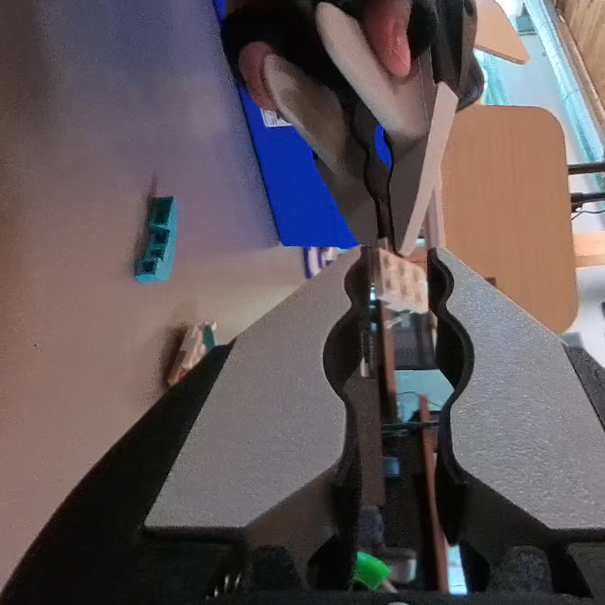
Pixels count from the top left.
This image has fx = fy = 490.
Prompt: What's the depth of pixel (174, 454) in this frame? Answer in a sentence.
Response: As far as I can tell, pixel (174, 454) is 8.0 cm from the camera.

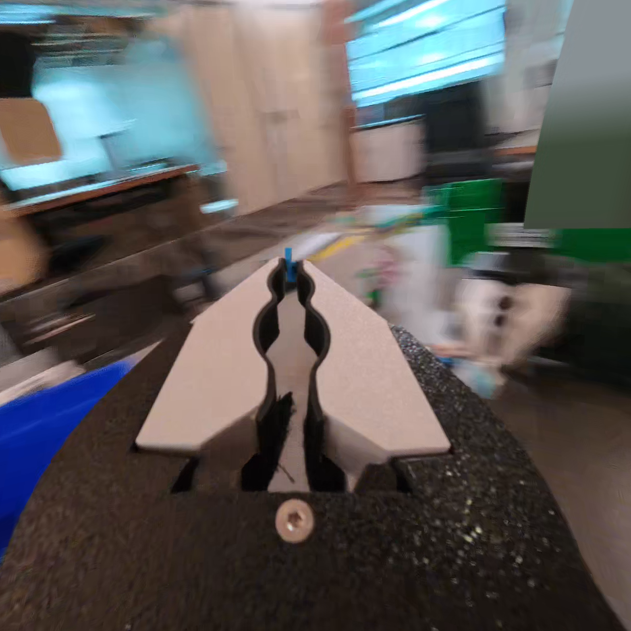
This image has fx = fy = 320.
Prompt: What's the depth of pixel (175, 184) in this frame? Answer in a sentence.
Response: As far as I can tell, pixel (175, 184) is 164.2 cm from the camera.

